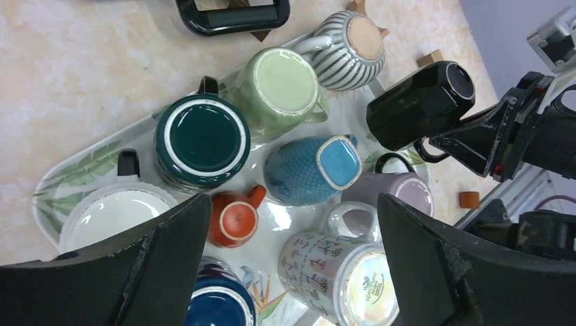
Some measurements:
The Euclidean distance from the gripper fingertips to the blue mug @ 312,166 is 13.9 cm.
To bring the tool in line with the leaf-print tray @ 85,172, nudge it left.
Measured from the fingertips, the small orange mug @ 234,206 is 15.1 cm away.
The gap between the jaw tips and the dark teal mug @ 202,134 is about 13.9 cm.
The approach depth from the fingertips to the leaf-print tray @ 85,172 is about 9.4 cm.
